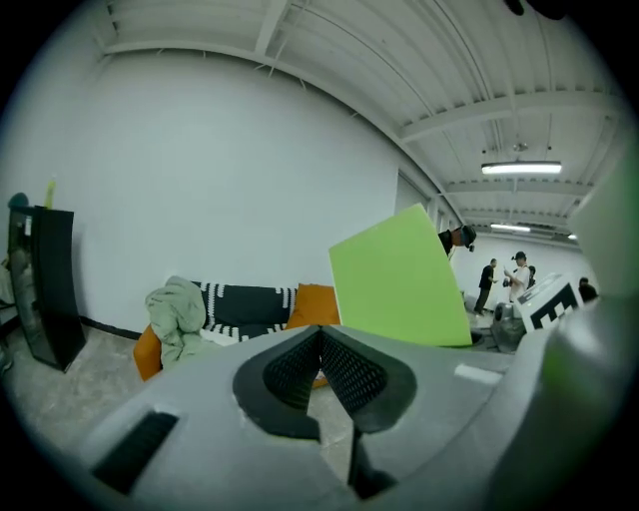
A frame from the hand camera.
In the comparison between the spot at pixel (301,386) and the spot at pixel (359,159), the closer to the camera is the spot at pixel (301,386).
The depth of the spot at pixel (232,307) is 1.038 meters.
Checking the spot at pixel (333,175) against the spot at pixel (344,250), the farther from the camera turns out to be the spot at pixel (333,175).
